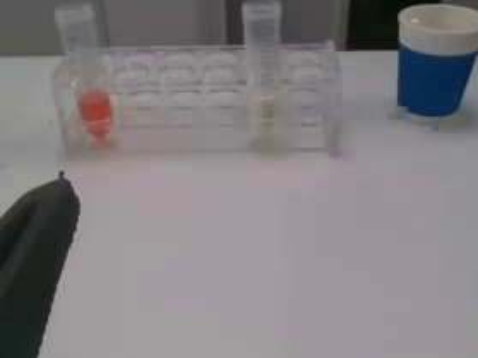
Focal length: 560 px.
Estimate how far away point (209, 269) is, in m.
0.373
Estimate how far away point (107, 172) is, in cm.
47.1
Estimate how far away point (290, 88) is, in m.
0.470
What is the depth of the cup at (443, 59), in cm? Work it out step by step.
Real size ≈ 10.5 cm
Edges: (443, 4), (443, 115)
Apparent size = 115 − 4 = 111 px
Depth = focal length × real size ÷ apparent size = 560 × 10.5 ÷ 111 = 53.0 cm
